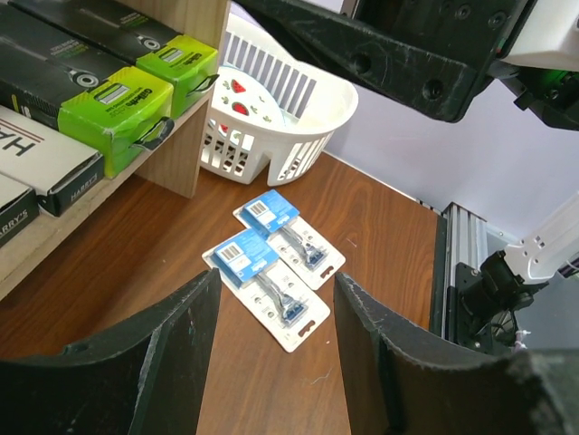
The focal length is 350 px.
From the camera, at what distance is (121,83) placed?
0.32 metres

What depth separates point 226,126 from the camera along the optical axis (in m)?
0.55

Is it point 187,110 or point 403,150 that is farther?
point 403,150

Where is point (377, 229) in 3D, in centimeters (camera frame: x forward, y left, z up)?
(72.5, -16.9, -1.9)

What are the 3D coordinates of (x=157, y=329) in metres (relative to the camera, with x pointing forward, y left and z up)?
(0.084, 0.033, -0.026)

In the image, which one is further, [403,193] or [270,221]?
[403,193]

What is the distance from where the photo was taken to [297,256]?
60.3 cm

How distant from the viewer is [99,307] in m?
0.45

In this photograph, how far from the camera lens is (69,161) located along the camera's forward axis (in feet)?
0.88

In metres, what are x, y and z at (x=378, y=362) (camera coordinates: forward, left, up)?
(0.074, -0.017, -0.030)

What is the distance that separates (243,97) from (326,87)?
0.591 ft

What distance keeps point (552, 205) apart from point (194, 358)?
921 millimetres

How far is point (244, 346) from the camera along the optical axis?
479 millimetres

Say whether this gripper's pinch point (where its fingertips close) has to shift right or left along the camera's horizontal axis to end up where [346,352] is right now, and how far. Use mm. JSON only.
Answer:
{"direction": "right", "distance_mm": 25}

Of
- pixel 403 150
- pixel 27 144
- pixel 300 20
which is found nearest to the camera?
pixel 300 20

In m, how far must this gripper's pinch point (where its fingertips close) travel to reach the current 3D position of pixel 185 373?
0.06

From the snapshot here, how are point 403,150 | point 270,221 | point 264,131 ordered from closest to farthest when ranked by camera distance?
point 264,131, point 270,221, point 403,150

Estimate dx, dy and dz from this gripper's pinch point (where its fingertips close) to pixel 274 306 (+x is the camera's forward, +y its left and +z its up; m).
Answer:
(0.383, 0.023, -0.105)

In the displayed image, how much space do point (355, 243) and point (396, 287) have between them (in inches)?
4.37

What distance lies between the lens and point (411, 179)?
2.861ft

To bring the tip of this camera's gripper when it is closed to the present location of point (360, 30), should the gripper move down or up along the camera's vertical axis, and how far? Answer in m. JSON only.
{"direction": "up", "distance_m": 0.104}

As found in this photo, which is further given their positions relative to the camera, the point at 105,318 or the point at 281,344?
the point at 281,344

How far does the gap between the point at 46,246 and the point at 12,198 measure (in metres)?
0.04

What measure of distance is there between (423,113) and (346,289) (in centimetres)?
8.3

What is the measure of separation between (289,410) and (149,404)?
424mm

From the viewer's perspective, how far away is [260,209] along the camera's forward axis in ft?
2.02

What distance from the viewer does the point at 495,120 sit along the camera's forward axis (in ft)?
2.37
